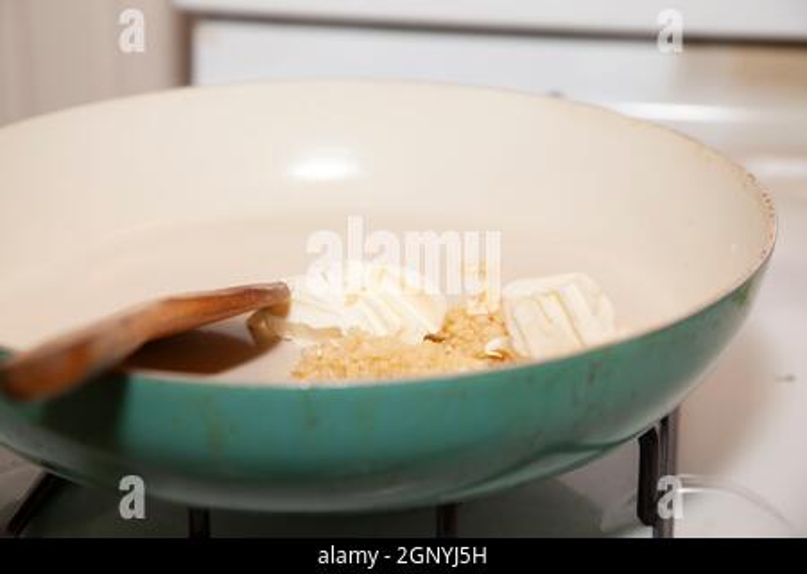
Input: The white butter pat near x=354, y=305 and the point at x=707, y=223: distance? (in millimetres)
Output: about 122 mm
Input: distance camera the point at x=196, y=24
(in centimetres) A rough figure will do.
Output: about 73 cm
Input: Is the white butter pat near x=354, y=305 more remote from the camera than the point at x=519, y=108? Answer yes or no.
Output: no
